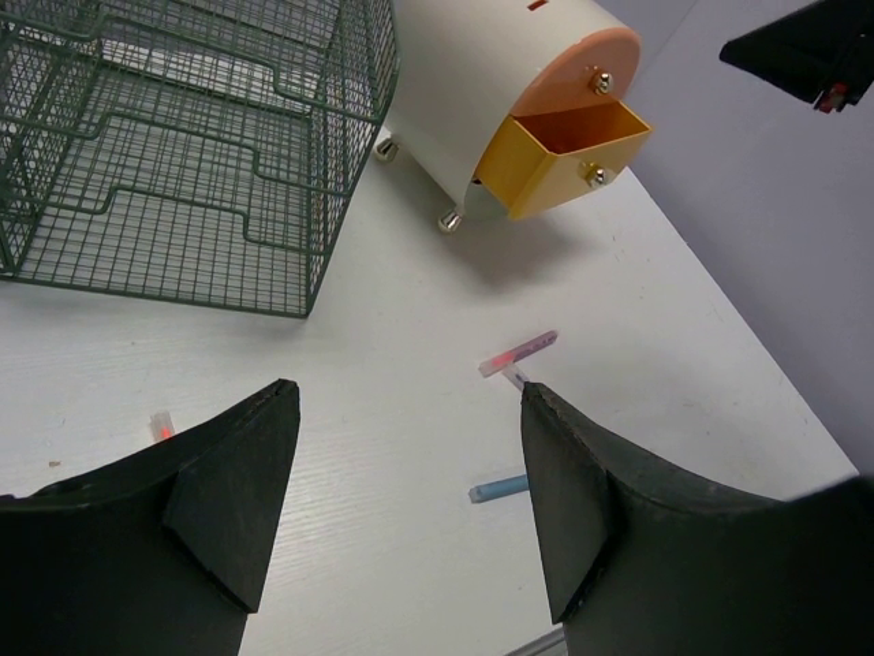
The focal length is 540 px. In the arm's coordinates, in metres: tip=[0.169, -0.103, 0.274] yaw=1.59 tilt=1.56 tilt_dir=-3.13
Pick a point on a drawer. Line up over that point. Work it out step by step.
Drawer: pixel (541, 157)
Where the gripper would land: (248, 600)
Error right in the image ≈ 0.153 m
Error up in the image ≈ 0.335 m
Image right, in the arm's axes = (cos(yaw), sin(yaw)) = (cos(1.59), sin(1.59)) = (-0.019, 1.000)
Image up, in the arm's axes = (-sin(yaw), cos(yaw)) = (-1.000, -0.019)
Move = error right * image right + error up * image up = 0.153 * (-0.019, 1.000) + 0.335 * (-1.000, -0.019) = (-0.338, 0.147) m
Target = tip + move = (0.169, -0.103) + (-0.338, 0.147) = (-0.169, 0.044) m
Length of the move = sqrt((-0.338)^2 + 0.147^2) = 0.369 m
Lined up before moving (within 0.02 m)? 0.369 >= 0.02, so no
